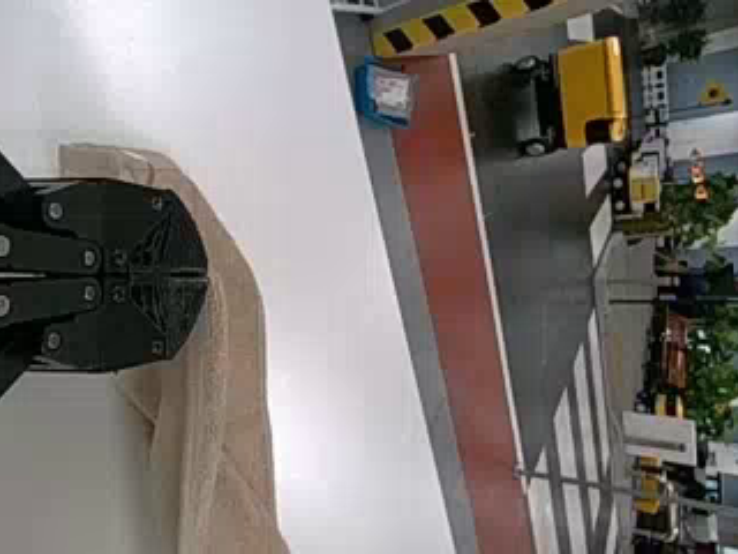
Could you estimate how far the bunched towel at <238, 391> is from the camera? 0.41 meters
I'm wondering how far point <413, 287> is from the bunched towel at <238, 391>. 2.01 meters
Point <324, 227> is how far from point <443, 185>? 2.28 meters
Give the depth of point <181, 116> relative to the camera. 0.39 meters
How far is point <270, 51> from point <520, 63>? 3.90 meters
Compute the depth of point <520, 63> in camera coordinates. 3.87 meters
